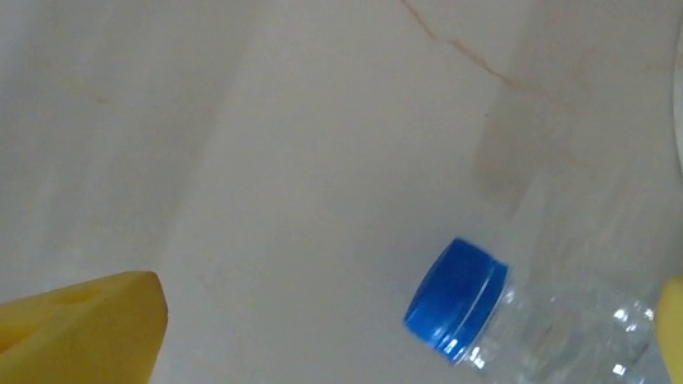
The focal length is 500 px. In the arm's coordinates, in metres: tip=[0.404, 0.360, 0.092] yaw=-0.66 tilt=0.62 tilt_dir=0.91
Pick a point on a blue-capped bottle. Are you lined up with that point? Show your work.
Blue-capped bottle: at (566, 354)
Spot straight below the gripper: (409, 254)
Offset right in the picture ≈ 0.050 m
Offset up in the picture ≈ -0.031 m
Picture right, in the arm's axes = (cos(yaw), sin(yaw)) = (cos(-0.66), sin(-0.66)) = (0.790, -0.613)
Picture up, in the arm's axes = (-sin(yaw), cos(yaw)) = (0.613, 0.790)
Move = offset right · picture right + offset up · picture up = 0.050 · (0.790, -0.613) + (-0.031) · (0.613, 0.790) = (0.020, -0.055) m
Target = tip + move = (0.404, 0.360) + (0.020, -0.055) = (0.424, 0.305) m
Length of the move = √(0.020² + (-0.055)²) = 0.059 m
Lined up (within 0.02 m)? 0.059 ≥ 0.02, so no
